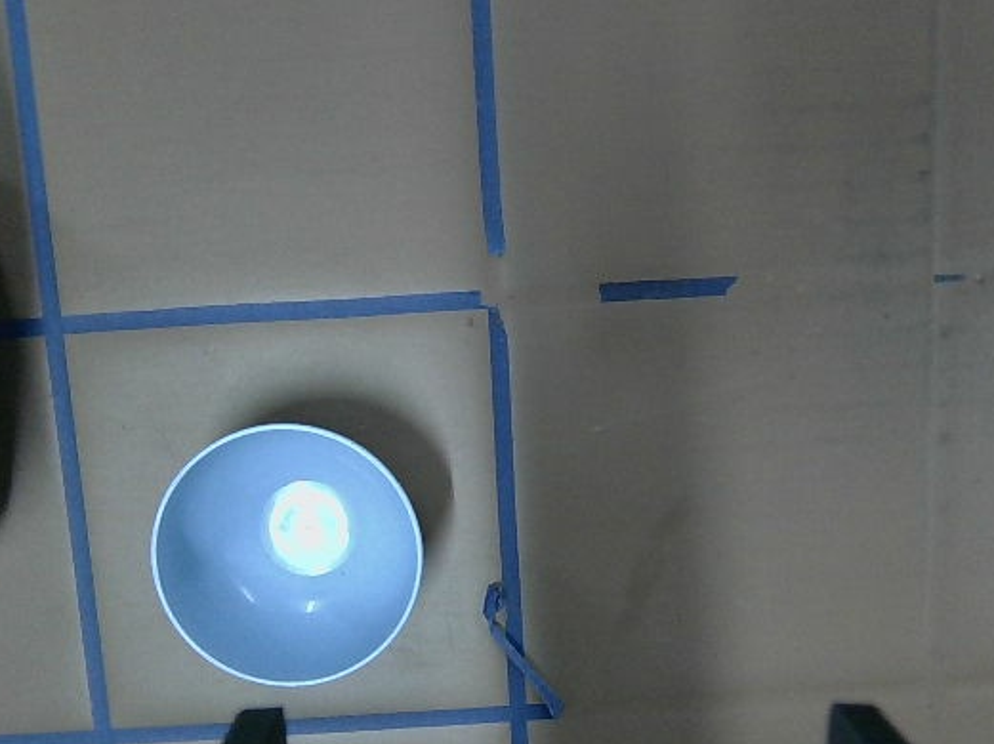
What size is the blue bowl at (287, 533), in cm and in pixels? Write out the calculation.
Actual span ~ 13.3 cm
Opposite edges: (151, 555), (420, 555)
Apparent span = 420 - 151 = 269 px
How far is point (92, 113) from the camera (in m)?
0.456
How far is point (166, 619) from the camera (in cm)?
49.9
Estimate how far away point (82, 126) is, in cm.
45.7
